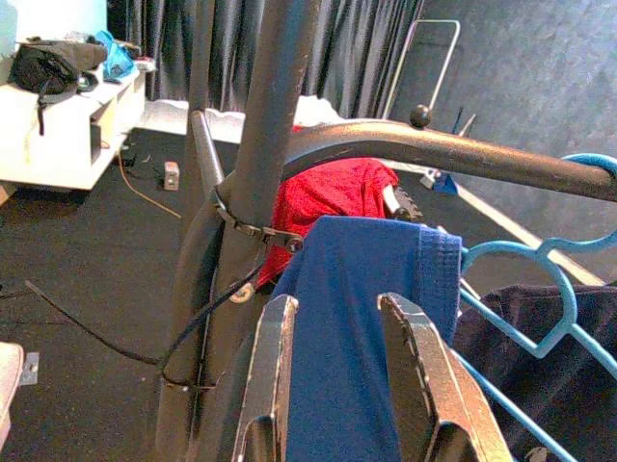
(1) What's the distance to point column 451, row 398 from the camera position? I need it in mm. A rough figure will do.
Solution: About 70 mm
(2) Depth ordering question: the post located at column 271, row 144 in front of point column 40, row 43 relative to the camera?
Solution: Yes
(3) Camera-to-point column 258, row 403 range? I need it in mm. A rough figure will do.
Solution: About 70 mm
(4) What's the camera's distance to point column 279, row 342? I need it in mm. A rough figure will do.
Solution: About 85 mm
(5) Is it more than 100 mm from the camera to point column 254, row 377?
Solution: No
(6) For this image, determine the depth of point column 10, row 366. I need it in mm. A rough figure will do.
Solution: About 654 mm
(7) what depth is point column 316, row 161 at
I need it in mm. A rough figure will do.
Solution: About 160 mm
